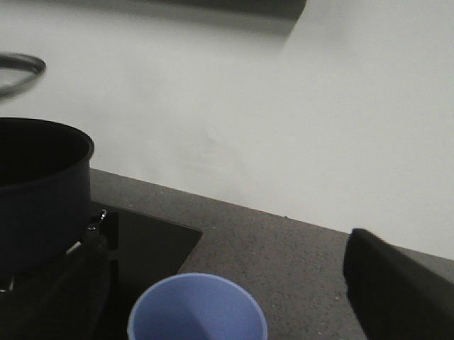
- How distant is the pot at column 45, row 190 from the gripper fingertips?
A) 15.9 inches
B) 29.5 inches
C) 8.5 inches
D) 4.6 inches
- C
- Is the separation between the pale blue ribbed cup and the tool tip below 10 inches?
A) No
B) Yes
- B
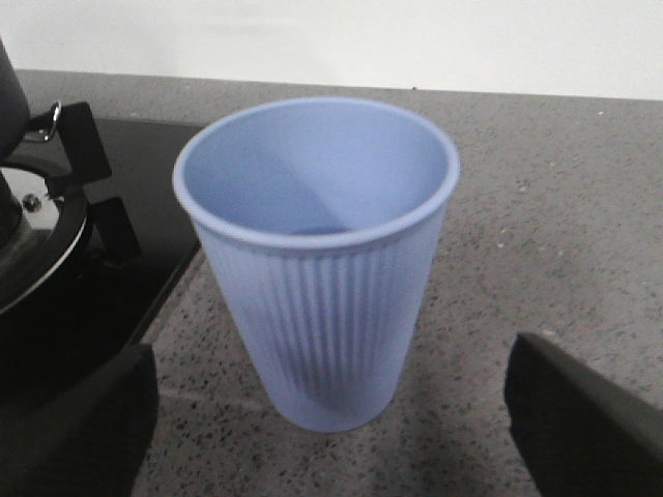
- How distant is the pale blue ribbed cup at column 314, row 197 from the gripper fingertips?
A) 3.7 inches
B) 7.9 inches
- A
